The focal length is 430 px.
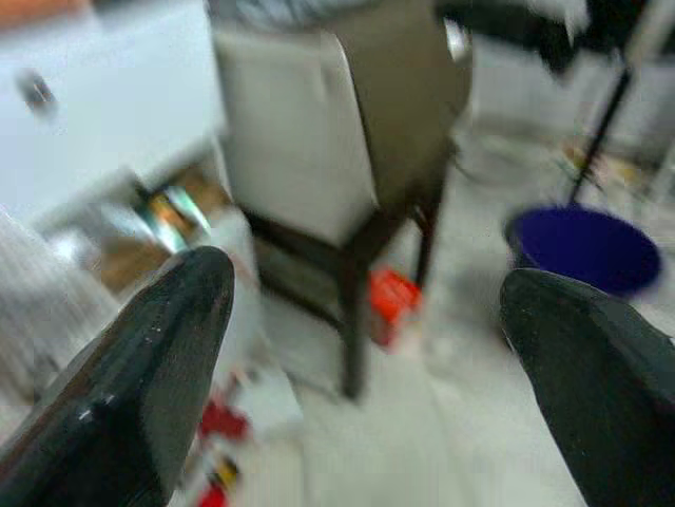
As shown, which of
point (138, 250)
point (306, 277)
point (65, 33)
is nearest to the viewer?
point (65, 33)

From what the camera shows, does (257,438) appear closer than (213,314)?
No

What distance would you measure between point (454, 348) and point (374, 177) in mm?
668

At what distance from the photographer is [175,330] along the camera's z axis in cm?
6.8

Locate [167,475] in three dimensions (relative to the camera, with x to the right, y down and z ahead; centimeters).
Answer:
(-2.9, 3.7, 7.1)

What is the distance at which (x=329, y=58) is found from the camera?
43.4 centimetres

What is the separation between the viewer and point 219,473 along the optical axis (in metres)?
0.793

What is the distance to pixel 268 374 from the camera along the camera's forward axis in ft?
3.086

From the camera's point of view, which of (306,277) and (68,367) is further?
(306,277)

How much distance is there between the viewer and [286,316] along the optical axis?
2.763ft

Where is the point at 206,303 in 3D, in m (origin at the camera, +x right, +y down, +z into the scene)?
(-0.026, 0.010, 0.083)

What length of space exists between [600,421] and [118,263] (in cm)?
50.9

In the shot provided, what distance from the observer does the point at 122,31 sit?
0.390 m

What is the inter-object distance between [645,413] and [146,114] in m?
0.483

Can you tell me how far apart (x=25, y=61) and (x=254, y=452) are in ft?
2.482

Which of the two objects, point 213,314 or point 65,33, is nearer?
point 213,314

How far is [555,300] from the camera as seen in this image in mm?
83

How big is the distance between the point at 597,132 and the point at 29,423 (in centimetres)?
124.1

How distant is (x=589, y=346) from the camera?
72 millimetres

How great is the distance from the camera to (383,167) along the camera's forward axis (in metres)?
0.517

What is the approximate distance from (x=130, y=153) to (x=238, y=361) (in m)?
0.485

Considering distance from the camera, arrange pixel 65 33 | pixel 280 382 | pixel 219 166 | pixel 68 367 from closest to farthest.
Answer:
pixel 68 367
pixel 65 33
pixel 219 166
pixel 280 382

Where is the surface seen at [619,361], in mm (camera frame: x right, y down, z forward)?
(42, 17, 65)
